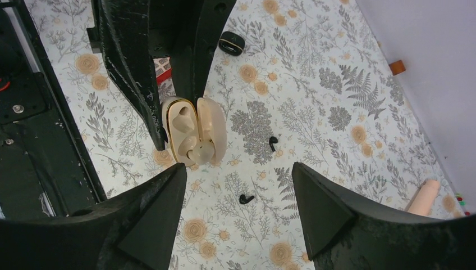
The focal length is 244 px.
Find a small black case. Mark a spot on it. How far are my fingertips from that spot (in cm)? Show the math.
Where the fingertips would meet: pixel (239, 168), depth ≈ 14.9 cm
Small black case: pixel (231, 42), depth ≈ 49.1 cm
Forward = object depth - fingertip depth = 49.1 - 14.9 = 34.2 cm
Right of the fingertips ≈ -1.7 cm
Down from the fingertips ≈ -21.1 cm
Straight-line distance = √(forward² + right² + down²) = √(34.2² + (-1.7)² + (-21.1)²) = 40.2 cm
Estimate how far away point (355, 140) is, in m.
0.552
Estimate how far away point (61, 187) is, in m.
0.394
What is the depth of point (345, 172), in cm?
53.1
